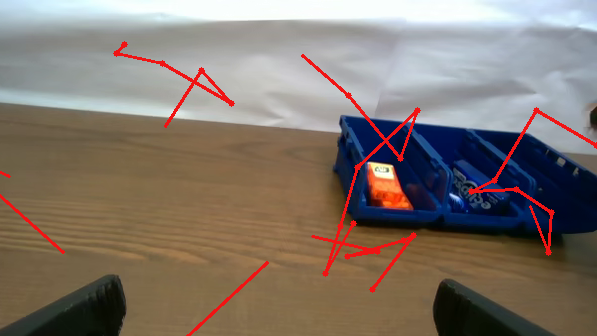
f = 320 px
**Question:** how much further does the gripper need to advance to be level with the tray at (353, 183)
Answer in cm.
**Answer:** roughly 28.7 cm

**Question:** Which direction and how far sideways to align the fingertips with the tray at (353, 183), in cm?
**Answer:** right: 8.1 cm

